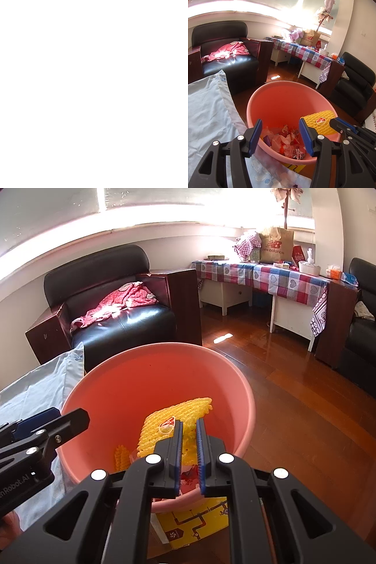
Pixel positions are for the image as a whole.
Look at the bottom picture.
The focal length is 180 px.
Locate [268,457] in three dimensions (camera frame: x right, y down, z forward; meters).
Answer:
(0.306, 0.309, 0.577)

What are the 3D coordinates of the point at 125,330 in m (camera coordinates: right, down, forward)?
(-0.301, -0.219, 0.798)

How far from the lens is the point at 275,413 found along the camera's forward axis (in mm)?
730

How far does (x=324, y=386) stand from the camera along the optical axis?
0.793 metres

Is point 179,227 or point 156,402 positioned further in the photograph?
point 179,227

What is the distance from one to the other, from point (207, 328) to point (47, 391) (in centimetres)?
130.5

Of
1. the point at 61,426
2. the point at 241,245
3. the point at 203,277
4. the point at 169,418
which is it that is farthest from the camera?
the point at 203,277

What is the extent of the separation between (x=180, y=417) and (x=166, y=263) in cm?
166.7

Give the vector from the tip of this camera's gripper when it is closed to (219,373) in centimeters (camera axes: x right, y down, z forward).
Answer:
(3.9, -4.2, 10.2)

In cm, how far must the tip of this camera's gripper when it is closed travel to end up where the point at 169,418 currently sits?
2.7

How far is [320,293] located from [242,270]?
630 millimetres

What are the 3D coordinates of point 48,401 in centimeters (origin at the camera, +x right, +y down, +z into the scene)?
(-26.2, 4.7, 25.6)

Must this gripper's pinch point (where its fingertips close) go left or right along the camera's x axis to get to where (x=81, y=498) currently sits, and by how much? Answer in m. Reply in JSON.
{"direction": "left", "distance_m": 0.044}

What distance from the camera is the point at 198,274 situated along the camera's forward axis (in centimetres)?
156.7

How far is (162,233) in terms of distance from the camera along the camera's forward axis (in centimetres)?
117.5

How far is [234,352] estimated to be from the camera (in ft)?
3.706

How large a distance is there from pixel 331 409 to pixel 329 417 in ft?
0.197

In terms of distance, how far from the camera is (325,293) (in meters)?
0.714

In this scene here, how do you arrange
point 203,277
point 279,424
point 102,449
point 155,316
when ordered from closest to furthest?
1. point 102,449
2. point 279,424
3. point 155,316
4. point 203,277

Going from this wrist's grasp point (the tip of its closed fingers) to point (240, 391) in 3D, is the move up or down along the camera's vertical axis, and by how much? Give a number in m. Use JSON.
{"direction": "up", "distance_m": 0.022}

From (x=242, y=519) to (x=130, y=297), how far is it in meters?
1.178

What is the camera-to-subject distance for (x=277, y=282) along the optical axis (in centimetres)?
97.9

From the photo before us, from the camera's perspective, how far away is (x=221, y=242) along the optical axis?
51.37 inches

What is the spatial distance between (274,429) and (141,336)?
74.4 cm

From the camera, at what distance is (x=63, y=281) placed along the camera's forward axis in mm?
870

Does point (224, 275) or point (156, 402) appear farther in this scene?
point (224, 275)

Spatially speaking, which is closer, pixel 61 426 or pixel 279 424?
pixel 61 426
